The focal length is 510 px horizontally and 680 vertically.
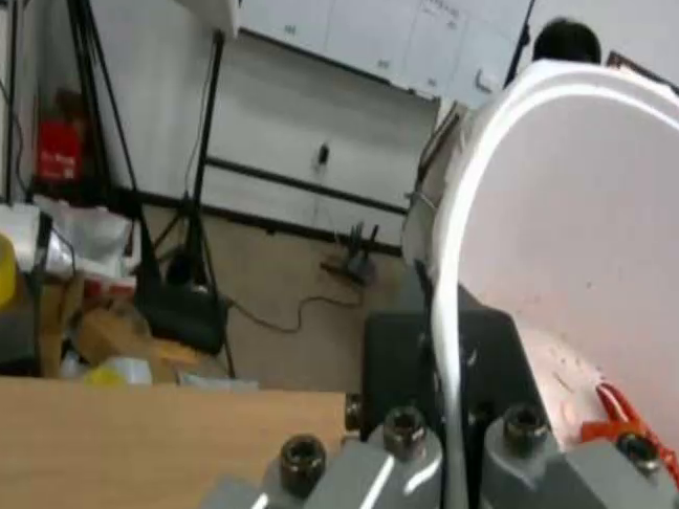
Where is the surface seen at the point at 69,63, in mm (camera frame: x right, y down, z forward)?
(-1158, -615, 2345)

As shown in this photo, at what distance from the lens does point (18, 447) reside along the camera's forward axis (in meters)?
0.490

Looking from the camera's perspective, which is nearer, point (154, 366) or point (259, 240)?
point (154, 366)

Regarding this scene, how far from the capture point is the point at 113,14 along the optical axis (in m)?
2.362

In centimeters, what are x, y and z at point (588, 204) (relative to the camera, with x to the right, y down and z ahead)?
(10.7, -1.6, 21.2)

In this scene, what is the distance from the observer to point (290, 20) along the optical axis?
8.075 ft

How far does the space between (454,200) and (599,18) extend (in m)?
3.379

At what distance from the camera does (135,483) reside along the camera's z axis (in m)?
0.502

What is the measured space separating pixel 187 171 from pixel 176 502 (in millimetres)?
2345

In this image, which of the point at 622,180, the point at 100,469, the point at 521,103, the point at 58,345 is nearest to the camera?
the point at 521,103

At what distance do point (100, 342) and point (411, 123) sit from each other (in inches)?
78.74

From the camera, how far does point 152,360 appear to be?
169.8 centimetres

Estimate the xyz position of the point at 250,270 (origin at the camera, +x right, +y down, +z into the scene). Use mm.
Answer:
(-438, 65, 2608)

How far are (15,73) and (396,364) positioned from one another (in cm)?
159.4

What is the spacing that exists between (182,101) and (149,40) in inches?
9.70

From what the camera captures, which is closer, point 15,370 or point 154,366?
point 15,370

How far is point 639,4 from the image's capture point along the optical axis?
9.896 ft

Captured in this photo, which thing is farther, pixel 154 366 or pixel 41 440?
pixel 154 366

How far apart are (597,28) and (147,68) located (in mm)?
2507

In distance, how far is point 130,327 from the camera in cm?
172.5

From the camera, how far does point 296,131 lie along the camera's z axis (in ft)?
9.285

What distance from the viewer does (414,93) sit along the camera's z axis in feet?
9.318

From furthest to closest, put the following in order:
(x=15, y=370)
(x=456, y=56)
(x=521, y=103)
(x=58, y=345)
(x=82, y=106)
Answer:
(x=456, y=56) > (x=82, y=106) > (x=58, y=345) > (x=15, y=370) > (x=521, y=103)
